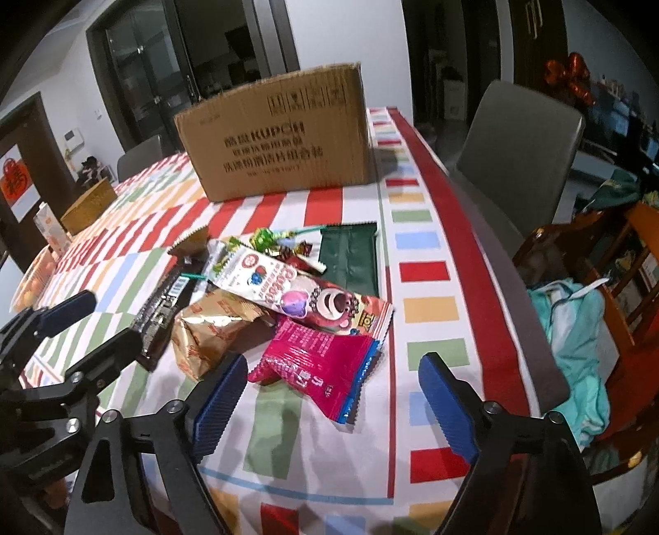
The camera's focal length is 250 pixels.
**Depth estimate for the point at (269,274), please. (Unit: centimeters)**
Depth: 17.7 centimeters.

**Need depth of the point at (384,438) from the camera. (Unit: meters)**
That's 0.121 meters.

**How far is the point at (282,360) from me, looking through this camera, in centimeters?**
Looks like 13.5 centimeters.

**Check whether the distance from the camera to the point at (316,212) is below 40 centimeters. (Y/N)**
Y

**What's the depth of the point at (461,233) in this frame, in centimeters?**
That's 21.8 centimeters.

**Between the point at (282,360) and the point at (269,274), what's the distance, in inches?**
They're about 2.6 inches apart.

